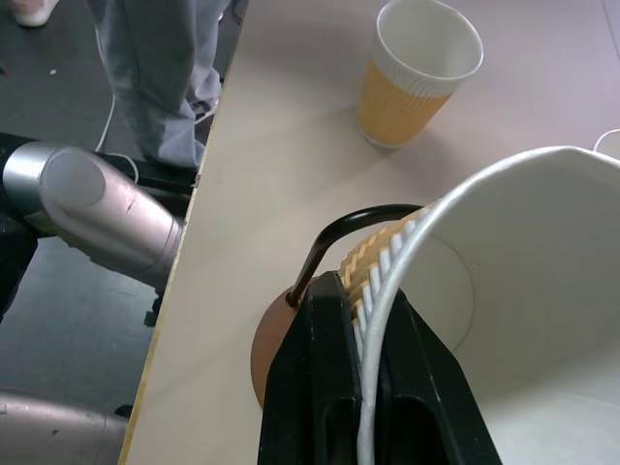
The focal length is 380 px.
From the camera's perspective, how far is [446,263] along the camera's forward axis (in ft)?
0.439

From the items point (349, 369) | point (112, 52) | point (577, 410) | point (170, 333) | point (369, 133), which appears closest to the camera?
point (349, 369)

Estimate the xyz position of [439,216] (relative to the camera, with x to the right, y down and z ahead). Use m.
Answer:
(0.024, -0.003, 0.068)

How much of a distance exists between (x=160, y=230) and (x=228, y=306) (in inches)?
9.01

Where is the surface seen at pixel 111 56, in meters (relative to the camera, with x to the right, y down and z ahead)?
(-0.338, -0.309, 0.659)

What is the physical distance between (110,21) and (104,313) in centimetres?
72.4

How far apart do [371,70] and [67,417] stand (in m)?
0.419

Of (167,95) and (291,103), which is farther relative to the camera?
(167,95)

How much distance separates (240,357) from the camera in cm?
23.1

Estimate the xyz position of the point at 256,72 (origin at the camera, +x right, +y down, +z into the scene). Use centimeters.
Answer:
(-4.2, -13.6, 32.0)

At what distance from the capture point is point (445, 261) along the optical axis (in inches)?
5.25

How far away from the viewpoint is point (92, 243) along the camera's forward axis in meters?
0.385

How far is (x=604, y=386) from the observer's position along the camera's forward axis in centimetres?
10.9

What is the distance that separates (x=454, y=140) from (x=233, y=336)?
0.245m

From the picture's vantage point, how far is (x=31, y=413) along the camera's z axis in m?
0.349

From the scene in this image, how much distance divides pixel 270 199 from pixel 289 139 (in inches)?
2.21

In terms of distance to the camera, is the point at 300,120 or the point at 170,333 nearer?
the point at 170,333

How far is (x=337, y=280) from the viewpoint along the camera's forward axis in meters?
0.081

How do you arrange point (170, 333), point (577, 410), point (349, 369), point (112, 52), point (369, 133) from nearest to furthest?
point (349, 369) → point (577, 410) → point (170, 333) → point (369, 133) → point (112, 52)

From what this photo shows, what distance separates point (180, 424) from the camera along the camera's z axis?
0.212 meters

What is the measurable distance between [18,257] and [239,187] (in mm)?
231

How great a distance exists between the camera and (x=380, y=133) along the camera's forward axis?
0.984 feet

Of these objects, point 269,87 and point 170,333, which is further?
point 269,87
